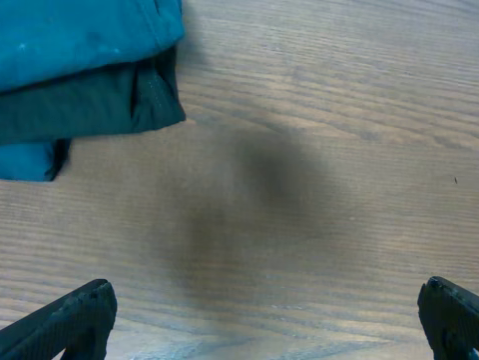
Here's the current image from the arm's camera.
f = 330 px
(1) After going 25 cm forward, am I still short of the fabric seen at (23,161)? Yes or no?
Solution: no
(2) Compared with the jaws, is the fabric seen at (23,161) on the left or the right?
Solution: left
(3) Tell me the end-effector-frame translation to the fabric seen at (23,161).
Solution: 18.5 cm left, 2.2 cm down and 15.2 cm forward
